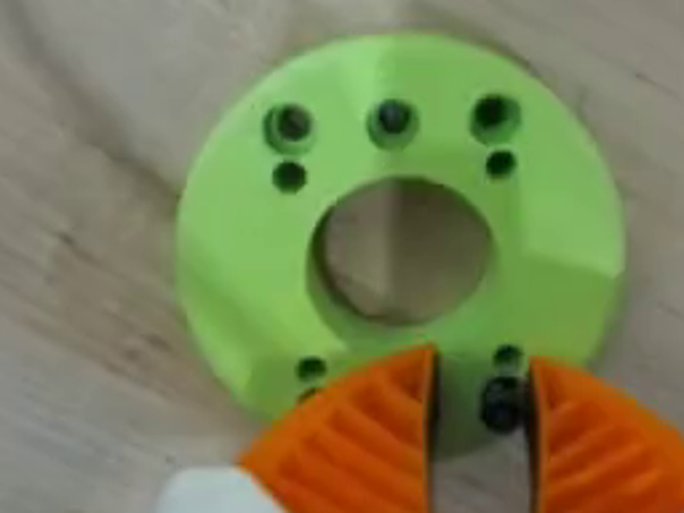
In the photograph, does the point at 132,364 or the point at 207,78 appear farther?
the point at 132,364

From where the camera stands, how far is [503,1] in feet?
0.62

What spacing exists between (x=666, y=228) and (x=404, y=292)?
5.7 cm

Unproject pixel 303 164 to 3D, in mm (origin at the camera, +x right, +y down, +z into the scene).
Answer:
(-7, -17, 183)

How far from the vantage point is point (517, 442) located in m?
0.22

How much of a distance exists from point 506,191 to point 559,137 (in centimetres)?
1.4

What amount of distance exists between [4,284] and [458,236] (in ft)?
0.31

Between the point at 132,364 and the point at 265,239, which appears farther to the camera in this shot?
the point at 132,364

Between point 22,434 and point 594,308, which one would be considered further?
point 22,434

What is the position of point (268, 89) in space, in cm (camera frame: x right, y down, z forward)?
(-1.2, -2.9, 17.8)

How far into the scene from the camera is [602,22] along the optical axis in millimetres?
189

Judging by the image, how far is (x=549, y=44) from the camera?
19.1cm

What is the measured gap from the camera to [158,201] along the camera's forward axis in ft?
0.68

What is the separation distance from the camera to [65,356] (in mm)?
219

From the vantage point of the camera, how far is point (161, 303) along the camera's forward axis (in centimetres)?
21.4

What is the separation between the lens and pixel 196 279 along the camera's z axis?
19.1cm

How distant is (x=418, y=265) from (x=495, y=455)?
5.1 centimetres
